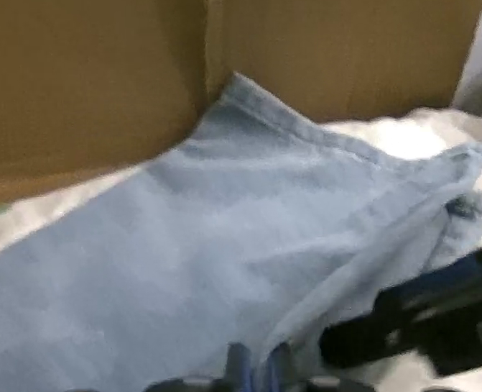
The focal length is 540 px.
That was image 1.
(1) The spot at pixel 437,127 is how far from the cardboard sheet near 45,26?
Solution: 11.0 inches
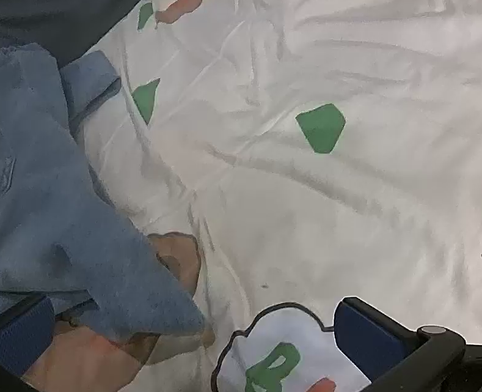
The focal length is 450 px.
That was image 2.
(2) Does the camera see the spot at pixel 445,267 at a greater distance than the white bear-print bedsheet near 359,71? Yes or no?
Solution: no
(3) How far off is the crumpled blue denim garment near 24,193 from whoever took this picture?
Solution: 14.9 inches
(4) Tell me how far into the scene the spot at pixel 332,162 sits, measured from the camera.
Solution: 13.0 inches
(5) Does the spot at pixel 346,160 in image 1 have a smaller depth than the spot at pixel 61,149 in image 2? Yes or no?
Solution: yes
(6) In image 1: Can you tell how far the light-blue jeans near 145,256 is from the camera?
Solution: 10.3 inches
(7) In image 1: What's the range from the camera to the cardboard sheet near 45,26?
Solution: 12.3 inches
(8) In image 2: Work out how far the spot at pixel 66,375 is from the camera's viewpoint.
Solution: 12.7 inches
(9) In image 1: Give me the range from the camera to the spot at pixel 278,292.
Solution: 9.5 inches
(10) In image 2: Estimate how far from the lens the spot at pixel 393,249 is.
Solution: 10.8 inches
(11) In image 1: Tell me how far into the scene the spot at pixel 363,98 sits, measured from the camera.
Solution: 14.8 inches
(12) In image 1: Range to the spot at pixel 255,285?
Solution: 9.6 inches
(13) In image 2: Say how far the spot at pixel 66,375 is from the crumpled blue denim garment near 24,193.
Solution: 6.5 inches
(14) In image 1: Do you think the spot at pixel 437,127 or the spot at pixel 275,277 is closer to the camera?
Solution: the spot at pixel 275,277
